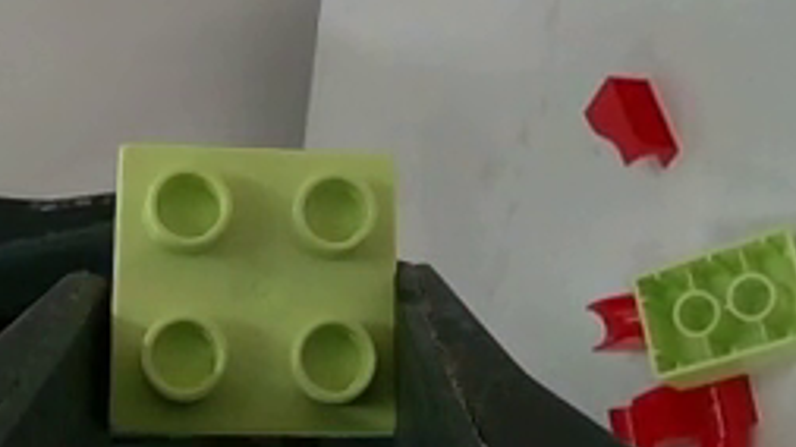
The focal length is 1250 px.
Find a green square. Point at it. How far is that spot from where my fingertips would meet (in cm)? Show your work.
Where the fingertips would meet: pixel (254, 293), depth ≈ 14.9 cm
Green square: pixel (253, 281), depth ≈ 13.5 cm
Ahead = object depth - fingertip depth = 13.5 - 14.9 = -1.4 cm
Right of the fingertips ≈ 0.0 cm
Down from the fingertips ≈ -0.3 cm
Straight-line distance = sqrt(ahead^2 + right^2 + down^2) = sqrt((-1.4)^2 + 0.0^2 + (-0.3)^2) = 1.4 cm
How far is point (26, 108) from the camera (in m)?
0.781
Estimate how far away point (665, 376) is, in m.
0.345
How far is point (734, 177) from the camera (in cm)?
37.1
